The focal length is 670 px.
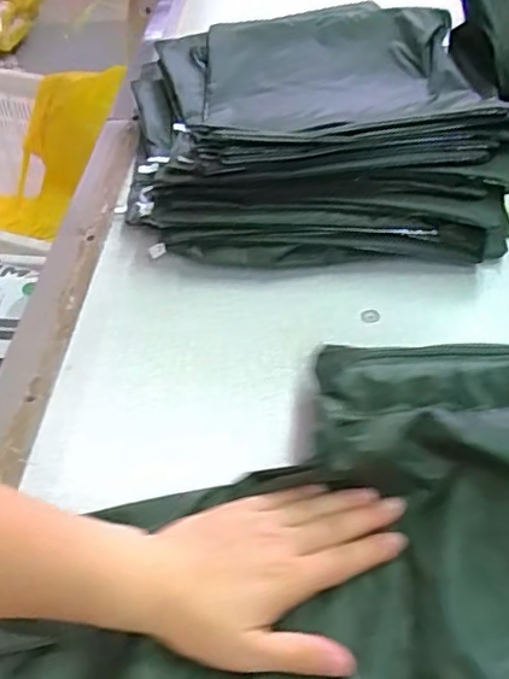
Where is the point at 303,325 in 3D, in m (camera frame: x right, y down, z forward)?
(0.038, -0.011, 0.532)

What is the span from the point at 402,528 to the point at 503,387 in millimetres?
111

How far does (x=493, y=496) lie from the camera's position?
1.344ft

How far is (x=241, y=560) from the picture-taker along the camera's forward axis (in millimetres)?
370

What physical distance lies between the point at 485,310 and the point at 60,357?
33.9cm

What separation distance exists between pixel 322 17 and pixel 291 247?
1.233 ft

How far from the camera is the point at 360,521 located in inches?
16.22

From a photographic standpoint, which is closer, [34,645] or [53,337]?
[34,645]

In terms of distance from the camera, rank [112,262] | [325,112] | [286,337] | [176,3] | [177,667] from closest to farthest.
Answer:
1. [177,667]
2. [286,337]
3. [112,262]
4. [325,112]
5. [176,3]

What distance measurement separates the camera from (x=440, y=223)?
55.5 cm

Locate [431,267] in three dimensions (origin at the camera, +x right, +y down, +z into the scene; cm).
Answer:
(14.6, -6.0, 56.6)

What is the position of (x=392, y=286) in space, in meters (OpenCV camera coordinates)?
(0.112, -0.043, 0.556)

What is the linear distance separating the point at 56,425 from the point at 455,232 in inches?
13.77

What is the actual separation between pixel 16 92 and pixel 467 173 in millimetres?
1459

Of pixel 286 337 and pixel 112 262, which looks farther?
pixel 112 262

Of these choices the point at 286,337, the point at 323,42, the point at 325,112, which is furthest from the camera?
the point at 323,42

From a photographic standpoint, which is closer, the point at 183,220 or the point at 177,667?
the point at 177,667

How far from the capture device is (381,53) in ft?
2.448

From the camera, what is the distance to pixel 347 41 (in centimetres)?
76.0

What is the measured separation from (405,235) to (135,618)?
363mm

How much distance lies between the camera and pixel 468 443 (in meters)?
0.405

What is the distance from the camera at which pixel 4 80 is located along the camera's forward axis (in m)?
1.661

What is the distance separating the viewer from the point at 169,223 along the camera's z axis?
1.842 ft
